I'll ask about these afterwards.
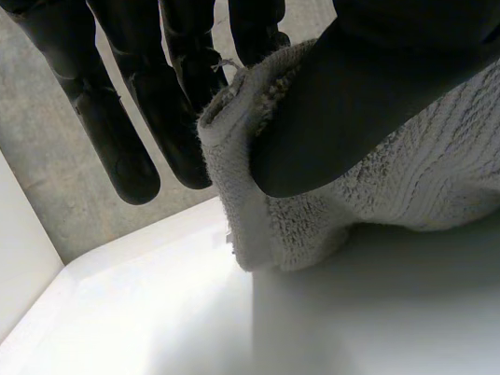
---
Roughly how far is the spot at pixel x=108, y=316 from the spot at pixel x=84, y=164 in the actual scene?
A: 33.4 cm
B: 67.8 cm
A
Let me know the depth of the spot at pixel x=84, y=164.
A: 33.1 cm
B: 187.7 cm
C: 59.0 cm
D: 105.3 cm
C
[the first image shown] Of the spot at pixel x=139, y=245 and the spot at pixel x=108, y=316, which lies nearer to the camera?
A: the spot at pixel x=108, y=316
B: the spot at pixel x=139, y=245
A
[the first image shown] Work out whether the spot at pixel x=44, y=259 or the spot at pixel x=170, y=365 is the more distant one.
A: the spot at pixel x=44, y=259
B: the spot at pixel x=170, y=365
A
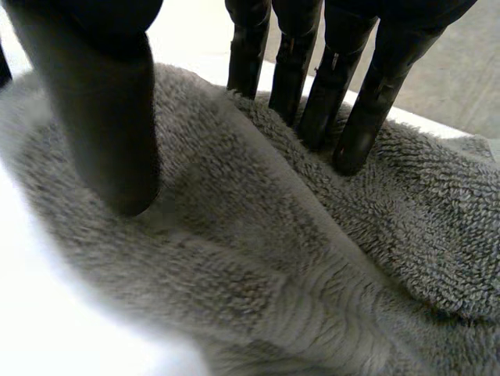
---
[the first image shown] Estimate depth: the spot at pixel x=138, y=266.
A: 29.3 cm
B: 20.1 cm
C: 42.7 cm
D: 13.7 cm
C
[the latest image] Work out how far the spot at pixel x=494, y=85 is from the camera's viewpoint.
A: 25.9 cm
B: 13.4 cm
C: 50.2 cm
C
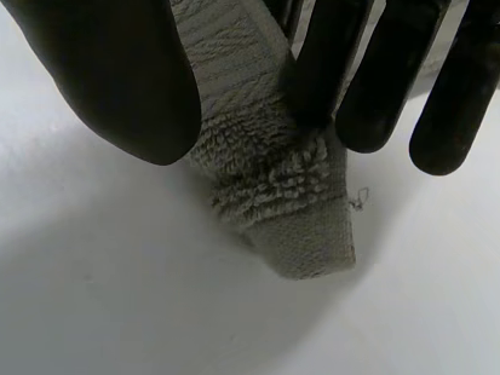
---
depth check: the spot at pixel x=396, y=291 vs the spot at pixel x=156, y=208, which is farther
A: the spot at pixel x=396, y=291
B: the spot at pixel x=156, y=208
A
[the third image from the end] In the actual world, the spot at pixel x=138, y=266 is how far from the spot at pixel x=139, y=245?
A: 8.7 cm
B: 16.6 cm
A
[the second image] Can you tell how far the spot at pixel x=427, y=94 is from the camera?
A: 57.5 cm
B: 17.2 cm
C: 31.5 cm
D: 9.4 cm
A
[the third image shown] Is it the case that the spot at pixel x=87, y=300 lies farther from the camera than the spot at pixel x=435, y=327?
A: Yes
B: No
B
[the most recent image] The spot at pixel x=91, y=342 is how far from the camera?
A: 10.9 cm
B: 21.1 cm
A
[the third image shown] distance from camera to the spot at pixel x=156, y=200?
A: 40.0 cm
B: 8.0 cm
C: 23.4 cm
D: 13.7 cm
D
